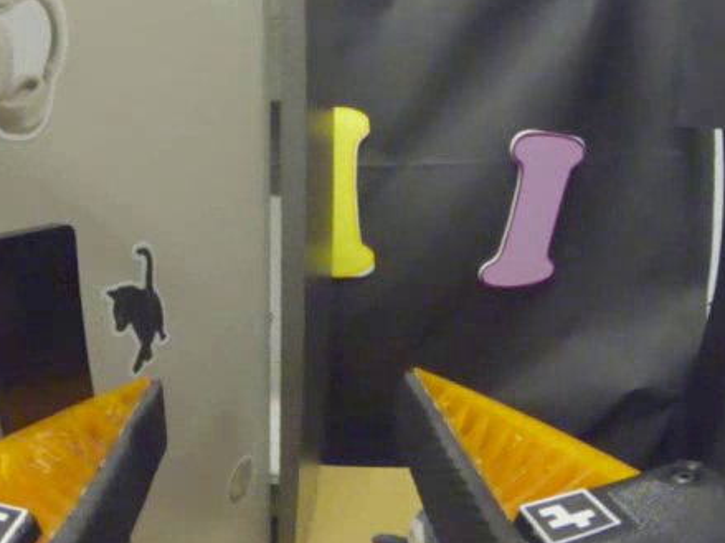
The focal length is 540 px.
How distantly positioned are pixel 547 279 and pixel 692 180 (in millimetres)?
331

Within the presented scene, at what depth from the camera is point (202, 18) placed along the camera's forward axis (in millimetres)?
206

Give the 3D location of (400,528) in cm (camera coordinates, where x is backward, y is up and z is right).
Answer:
(-73.0, -45.3, 7.7)

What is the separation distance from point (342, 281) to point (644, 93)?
0.615 metres

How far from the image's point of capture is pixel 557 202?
2.640 ft

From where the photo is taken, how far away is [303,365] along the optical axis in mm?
336

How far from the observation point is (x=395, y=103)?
76.4 cm

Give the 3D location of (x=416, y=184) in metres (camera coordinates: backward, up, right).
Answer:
(-0.796, 0.148, 0.085)

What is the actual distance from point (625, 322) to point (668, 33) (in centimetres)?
56.5

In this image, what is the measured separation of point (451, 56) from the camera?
0.743 m

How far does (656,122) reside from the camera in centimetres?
76.5

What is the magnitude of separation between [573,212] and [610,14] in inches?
14.88

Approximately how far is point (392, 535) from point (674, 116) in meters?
0.829

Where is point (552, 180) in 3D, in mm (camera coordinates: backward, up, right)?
(-794, 149, 305)

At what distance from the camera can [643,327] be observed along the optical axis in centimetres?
86.4

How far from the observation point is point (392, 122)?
2.530 feet

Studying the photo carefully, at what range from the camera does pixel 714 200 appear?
2.600 ft

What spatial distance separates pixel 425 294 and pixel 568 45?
1.662 ft
